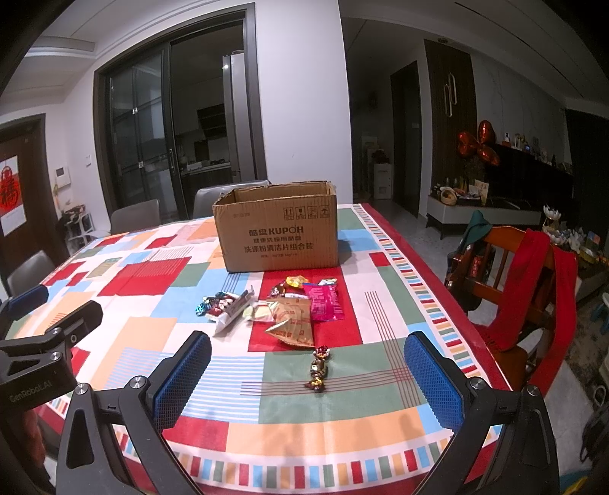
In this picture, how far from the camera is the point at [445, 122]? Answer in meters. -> I'd say 1.89 m.
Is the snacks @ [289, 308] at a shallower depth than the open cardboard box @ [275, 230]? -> yes
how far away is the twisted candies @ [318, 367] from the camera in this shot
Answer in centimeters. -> It's roughly 25 cm from the lens.
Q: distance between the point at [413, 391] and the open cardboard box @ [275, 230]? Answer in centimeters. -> They're about 34 cm apart.
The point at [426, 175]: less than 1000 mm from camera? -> no
